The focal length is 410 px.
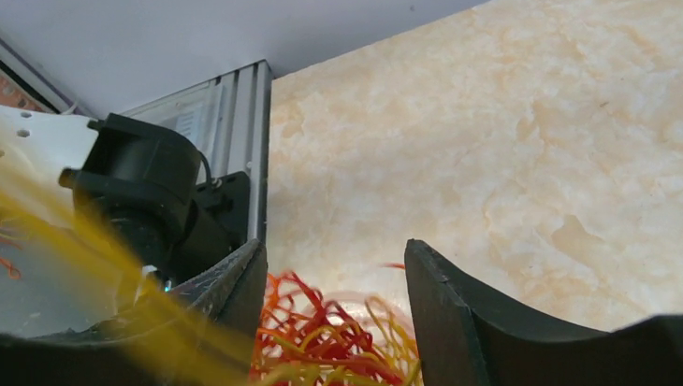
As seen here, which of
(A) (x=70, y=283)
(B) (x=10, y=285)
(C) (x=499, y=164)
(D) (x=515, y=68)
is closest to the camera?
(C) (x=499, y=164)

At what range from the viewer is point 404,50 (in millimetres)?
475

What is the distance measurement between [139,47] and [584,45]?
1.733 ft

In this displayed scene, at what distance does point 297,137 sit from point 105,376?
0.41 meters

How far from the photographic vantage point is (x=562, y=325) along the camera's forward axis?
0.240 feet

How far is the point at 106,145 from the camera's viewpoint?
0.906 ft

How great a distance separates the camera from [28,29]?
506 mm

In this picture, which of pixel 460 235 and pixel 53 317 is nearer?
pixel 460 235

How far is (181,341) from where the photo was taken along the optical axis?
2.79 inches

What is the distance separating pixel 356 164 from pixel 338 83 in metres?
0.14

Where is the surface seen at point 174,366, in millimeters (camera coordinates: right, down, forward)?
(-28, 29, 68)

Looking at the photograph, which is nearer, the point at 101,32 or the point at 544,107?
the point at 544,107

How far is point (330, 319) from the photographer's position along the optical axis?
304 millimetres

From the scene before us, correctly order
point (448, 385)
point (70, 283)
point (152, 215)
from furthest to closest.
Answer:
point (70, 283), point (152, 215), point (448, 385)

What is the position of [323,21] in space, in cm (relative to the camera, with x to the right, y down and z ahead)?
(-2.4, -22.5, 53.1)

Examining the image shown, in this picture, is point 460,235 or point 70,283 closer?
point 460,235

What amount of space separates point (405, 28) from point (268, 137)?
24.4cm

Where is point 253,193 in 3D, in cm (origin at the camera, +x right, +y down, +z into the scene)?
(-9.0, 0.0, 41.6)

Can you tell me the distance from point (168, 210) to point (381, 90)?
26.9 centimetres

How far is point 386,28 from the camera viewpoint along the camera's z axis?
54.4 cm

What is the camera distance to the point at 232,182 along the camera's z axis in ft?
1.39

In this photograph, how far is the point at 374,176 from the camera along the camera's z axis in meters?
0.38

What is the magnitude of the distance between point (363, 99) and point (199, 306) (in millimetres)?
387
